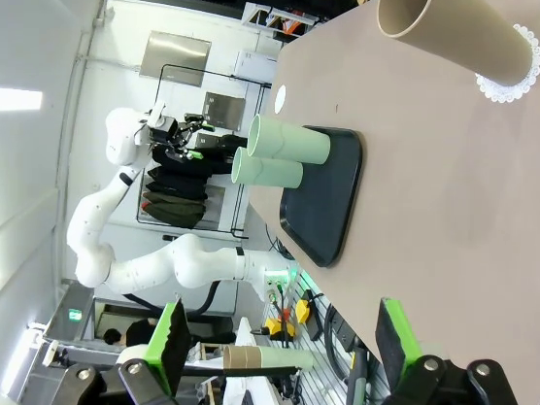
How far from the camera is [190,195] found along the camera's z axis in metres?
4.22

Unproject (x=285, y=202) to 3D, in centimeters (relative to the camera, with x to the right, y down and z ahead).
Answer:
(3.9, 0.0, 91.8)

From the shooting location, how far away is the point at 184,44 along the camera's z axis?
4040mm

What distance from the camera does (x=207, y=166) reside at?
420.7 centimetres

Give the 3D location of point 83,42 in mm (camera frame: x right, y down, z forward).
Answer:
(-2261, -1945, 3536)

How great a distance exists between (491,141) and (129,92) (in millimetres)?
4398

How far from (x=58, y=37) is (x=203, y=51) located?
6.003 feet

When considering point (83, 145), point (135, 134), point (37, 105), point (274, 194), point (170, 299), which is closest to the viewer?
point (135, 134)

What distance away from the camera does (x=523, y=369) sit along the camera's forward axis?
0.24m

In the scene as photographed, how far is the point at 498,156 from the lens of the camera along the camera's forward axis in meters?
0.32

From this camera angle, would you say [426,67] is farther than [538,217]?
Yes

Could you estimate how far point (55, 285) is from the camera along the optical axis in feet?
13.75

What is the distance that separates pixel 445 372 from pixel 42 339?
442.0 centimetres

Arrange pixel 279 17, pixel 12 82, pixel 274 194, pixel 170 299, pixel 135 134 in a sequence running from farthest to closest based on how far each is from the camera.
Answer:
pixel 170 299, pixel 279 17, pixel 12 82, pixel 274 194, pixel 135 134

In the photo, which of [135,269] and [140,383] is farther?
[135,269]

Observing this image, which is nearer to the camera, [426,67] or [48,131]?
[426,67]

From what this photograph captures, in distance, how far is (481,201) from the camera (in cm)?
33.7

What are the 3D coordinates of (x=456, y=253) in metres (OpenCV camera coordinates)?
(0.214, 0.057, 0.361)

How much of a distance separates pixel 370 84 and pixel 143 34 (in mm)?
4208

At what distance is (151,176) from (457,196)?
4.16 m

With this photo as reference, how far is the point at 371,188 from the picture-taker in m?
0.56

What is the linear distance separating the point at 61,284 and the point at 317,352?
477.7 cm

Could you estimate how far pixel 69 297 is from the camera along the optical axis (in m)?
4.41
